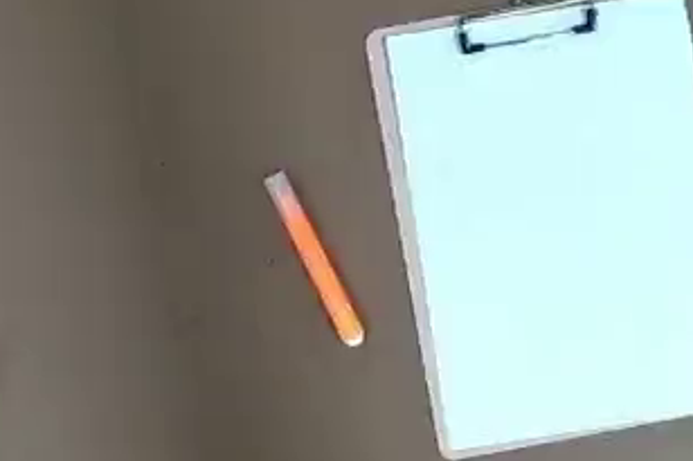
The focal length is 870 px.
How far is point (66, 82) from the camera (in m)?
0.614
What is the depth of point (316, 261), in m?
0.610
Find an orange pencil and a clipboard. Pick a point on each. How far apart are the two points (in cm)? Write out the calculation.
Orange pencil: at (289, 208), depth ≈ 61.1 cm
Clipboard: at (545, 140), depth ≈ 60.7 cm
Offset in the image plane ≈ 18.5 cm
Depth offset = 61.1 - 60.7 = 0.4 cm
Distance = √(offset in the image plane² + depth offset²) = √(18.5² + 0.4²) = 18.5 cm
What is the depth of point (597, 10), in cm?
60.3
